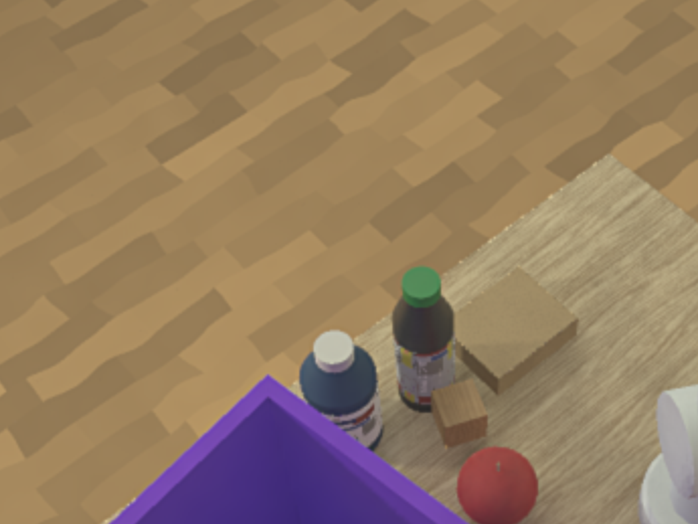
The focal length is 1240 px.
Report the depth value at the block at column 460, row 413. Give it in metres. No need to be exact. About 1.01 m
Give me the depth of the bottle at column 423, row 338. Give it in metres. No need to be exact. About 0.96 m
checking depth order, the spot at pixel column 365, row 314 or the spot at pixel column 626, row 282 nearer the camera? The spot at pixel column 626, row 282
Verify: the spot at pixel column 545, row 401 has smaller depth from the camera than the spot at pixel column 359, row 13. Yes
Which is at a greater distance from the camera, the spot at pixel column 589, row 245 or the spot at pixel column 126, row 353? The spot at pixel column 126, row 353
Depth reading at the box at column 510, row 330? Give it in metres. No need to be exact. About 1.06 m
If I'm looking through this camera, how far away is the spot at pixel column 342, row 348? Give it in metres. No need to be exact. About 0.94 m
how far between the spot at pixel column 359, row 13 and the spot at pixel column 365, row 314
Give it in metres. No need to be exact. About 0.69 m
